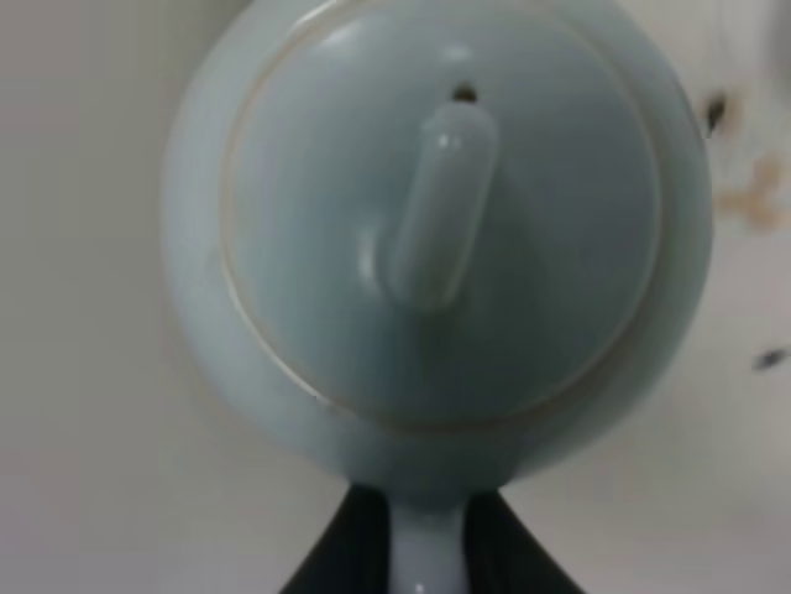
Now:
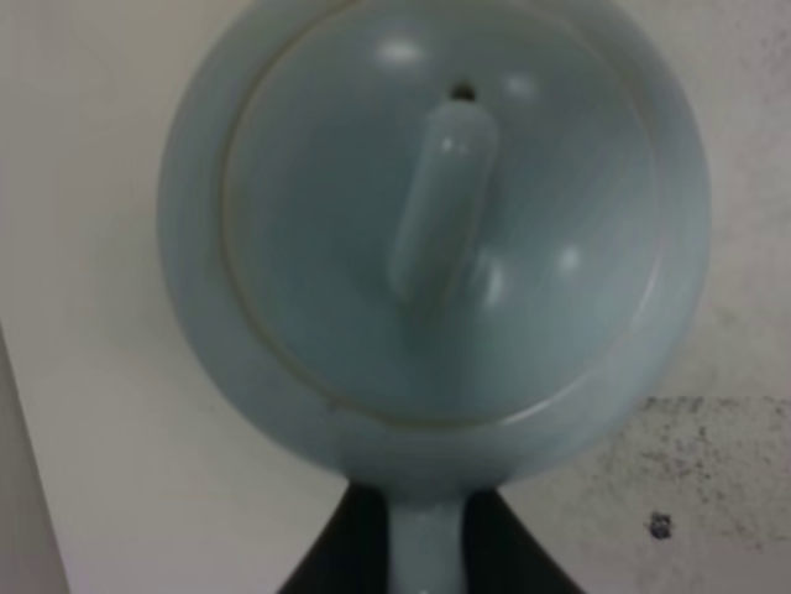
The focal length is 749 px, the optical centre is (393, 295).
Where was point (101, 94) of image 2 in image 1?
[573, 494]
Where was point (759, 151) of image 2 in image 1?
out of view
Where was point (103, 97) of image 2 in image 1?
[575, 496]
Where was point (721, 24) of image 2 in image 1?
out of view
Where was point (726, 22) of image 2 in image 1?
out of view
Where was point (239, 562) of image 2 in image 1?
out of view
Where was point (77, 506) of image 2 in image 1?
out of view
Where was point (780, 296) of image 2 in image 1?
out of view
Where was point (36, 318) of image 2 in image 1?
out of view
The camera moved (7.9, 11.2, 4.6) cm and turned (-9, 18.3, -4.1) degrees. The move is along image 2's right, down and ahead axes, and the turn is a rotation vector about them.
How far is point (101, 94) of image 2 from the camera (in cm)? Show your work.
In image 1: (573, 494)
Lens distortion: small
Corrected for the turn = (573, 494) rotated by (9, -18.3, 4.1) degrees = (319, 372)
Disparity in y = 372 - 94 = 278 px
Pixels from centre = 372 - 295 = 77 px
Depth = (focal length · move down - pixels from centre · move ahead) / disparity = (749 · 11.2 - 77 · 4.6) / 278 = (8388.8 - 354.2) / 278 = 8034.6 / 278 = 28.9 cm
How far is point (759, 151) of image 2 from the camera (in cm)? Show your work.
In image 1: out of view, so can't triangulate
Depth ≈ 20.5 cm
